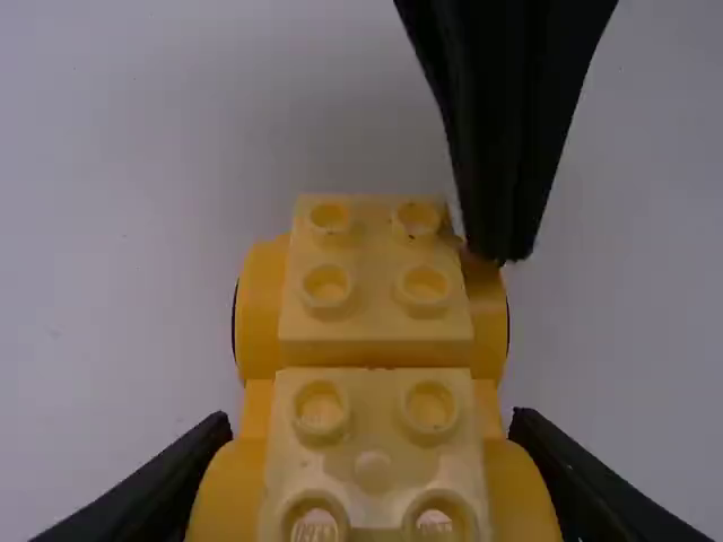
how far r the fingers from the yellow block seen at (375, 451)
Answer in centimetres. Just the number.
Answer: 3.0
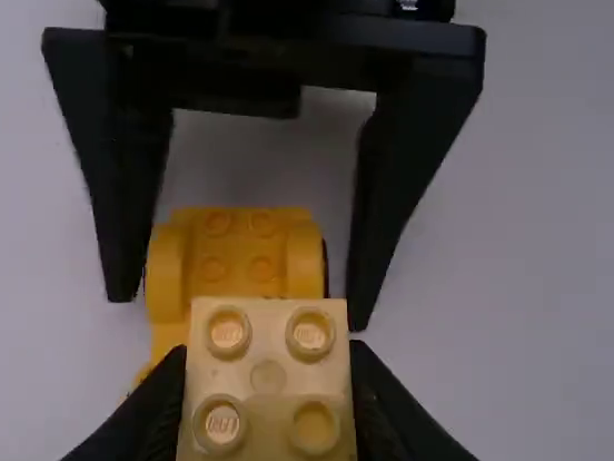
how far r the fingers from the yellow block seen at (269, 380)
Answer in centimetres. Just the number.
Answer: 1.3
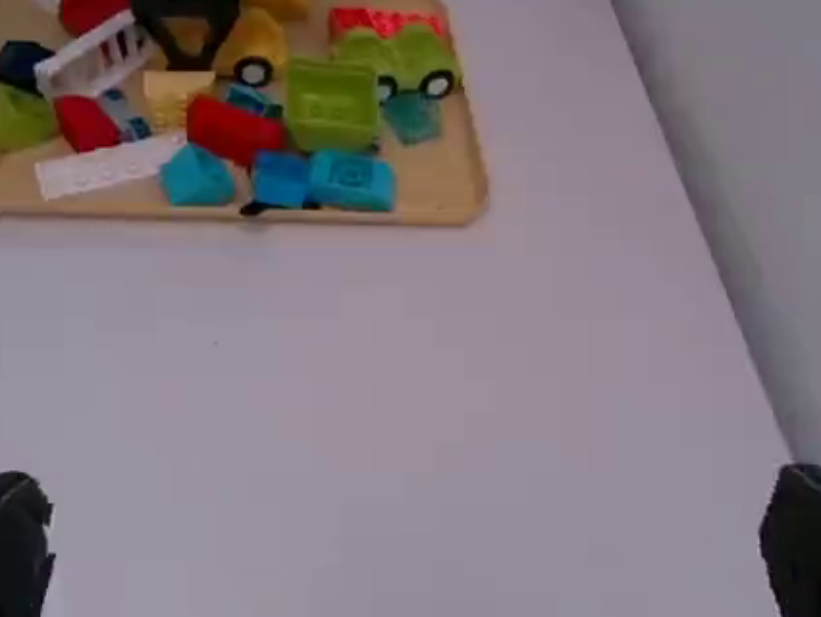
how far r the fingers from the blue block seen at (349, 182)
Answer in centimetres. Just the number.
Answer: 41.6
